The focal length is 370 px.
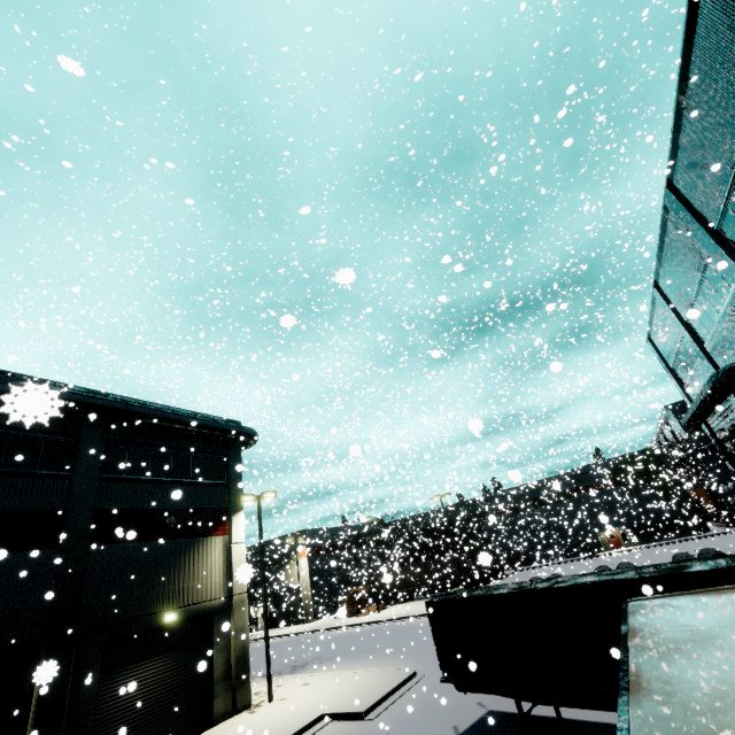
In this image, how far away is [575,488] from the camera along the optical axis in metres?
53.6

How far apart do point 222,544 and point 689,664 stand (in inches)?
859

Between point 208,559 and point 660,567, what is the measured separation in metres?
19.4

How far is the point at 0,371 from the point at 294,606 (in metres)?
46.7

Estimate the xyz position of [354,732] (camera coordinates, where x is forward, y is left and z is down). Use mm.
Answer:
(13352, 480, 13247)

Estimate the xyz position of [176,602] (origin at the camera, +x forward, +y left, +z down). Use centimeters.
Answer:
(1730, 900, 1105)

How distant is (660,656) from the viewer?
306cm

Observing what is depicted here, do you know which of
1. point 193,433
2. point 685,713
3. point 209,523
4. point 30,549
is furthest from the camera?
point 193,433

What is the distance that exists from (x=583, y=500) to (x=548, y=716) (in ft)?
162

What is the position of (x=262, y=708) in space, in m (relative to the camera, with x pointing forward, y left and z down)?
(17.44, 4.99, 16.16)

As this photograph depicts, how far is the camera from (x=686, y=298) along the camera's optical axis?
57.0 ft

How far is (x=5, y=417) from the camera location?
1497cm

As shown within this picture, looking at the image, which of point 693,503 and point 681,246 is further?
point 693,503

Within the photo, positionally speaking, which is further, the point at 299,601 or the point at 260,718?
the point at 299,601

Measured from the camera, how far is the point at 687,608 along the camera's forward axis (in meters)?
4.16

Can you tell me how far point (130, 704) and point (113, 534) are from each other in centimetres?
655

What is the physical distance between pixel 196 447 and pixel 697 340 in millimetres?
27305

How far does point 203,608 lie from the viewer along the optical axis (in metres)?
18.2

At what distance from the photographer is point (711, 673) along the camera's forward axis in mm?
2590

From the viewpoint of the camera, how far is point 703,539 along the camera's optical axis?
140 feet

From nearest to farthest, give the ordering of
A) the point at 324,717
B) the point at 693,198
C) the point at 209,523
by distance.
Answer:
the point at 693,198, the point at 324,717, the point at 209,523

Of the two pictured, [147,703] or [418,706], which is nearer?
[418,706]

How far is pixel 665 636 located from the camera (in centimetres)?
346
